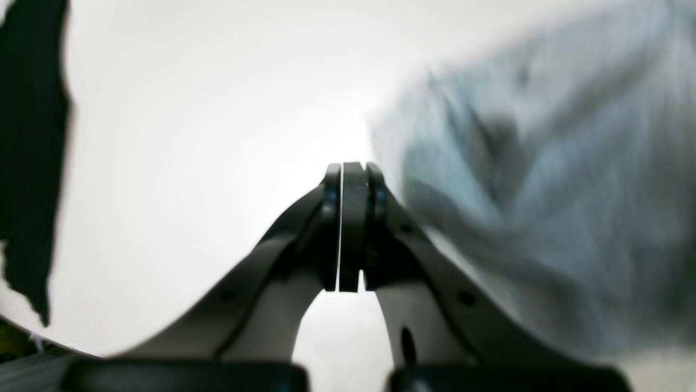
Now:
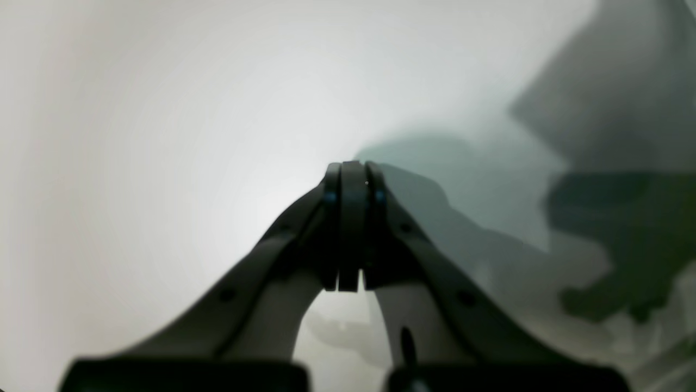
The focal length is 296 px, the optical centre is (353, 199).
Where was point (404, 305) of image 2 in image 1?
on the gripper
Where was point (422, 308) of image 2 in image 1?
on the gripper
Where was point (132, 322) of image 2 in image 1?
hidden
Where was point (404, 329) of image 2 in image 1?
on the gripper
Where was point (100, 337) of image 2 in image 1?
hidden
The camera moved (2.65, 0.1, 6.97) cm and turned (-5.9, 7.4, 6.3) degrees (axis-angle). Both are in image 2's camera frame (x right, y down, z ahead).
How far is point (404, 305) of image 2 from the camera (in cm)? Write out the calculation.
In image 1: it moves with the camera, so can't triangulate
Estimated depth ≈ 8.2 cm
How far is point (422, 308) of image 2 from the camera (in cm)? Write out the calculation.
In image 1: it moves with the camera, so can't triangulate
Estimated depth ≈ 7.0 cm
